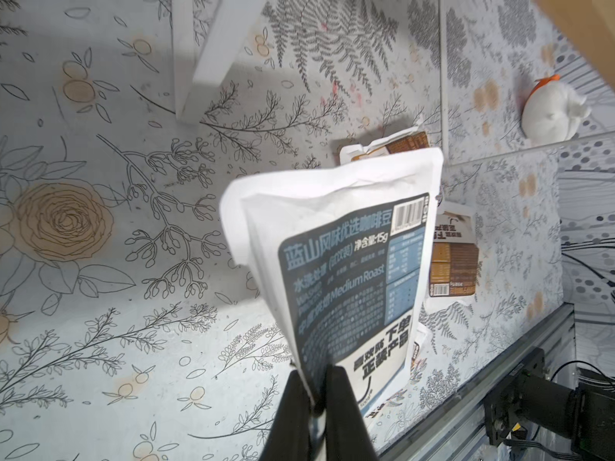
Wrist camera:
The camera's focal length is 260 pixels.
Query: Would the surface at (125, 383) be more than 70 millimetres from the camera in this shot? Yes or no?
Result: yes
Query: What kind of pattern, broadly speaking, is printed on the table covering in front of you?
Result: Floral
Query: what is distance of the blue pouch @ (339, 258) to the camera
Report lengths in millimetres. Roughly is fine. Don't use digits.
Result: eighty-eight millimetres
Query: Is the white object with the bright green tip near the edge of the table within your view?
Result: There is a white object near the table's edge, but its tip is orange, not green.
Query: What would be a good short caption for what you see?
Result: Gripper with a Medium Roast pouch
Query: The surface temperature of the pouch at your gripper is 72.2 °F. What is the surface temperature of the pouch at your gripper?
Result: 72.2 °F
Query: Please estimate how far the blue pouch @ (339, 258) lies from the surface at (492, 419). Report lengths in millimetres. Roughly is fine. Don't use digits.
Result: four hundred forty-three millimetres
